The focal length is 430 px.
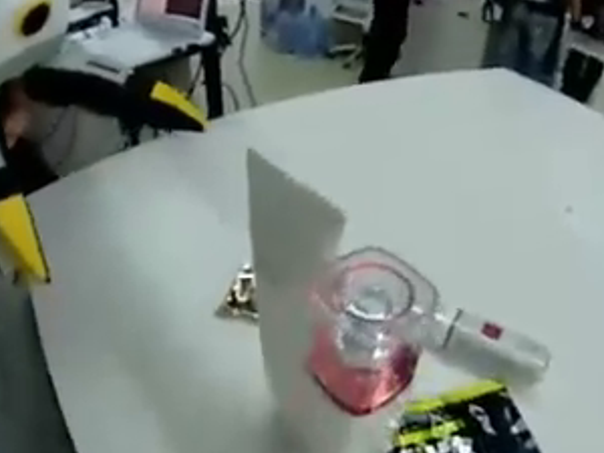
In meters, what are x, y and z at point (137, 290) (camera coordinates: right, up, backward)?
(-0.155, -0.054, -0.373)

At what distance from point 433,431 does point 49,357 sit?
1.056ft

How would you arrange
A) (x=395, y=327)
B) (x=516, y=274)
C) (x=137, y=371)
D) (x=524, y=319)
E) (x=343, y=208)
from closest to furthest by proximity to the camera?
1. (x=395, y=327)
2. (x=137, y=371)
3. (x=524, y=319)
4. (x=516, y=274)
5. (x=343, y=208)

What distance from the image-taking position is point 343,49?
3.316m

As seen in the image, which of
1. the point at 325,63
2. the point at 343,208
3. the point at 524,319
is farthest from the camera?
the point at 325,63

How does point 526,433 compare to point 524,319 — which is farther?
point 524,319

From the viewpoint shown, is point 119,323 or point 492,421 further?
point 119,323

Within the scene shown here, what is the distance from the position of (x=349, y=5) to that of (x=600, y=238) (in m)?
3.245

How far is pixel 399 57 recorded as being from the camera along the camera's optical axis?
111.88 inches

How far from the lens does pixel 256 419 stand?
0.268m

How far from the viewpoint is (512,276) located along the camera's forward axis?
1.233 feet

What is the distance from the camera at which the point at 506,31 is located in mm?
1965

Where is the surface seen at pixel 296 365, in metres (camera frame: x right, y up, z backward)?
(-0.003, -0.065, -0.191)

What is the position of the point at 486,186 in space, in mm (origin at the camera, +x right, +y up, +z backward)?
(234, 59, -511)

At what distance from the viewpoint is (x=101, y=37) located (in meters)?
0.749

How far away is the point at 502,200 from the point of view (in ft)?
1.595

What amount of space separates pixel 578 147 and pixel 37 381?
0.853 meters

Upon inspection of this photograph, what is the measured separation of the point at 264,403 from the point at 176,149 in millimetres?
425

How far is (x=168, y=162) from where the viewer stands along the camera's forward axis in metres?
0.568

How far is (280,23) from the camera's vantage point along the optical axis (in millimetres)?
3356

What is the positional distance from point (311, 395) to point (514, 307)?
254 millimetres

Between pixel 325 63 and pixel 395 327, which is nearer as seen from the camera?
pixel 395 327

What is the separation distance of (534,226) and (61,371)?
51.2 centimetres
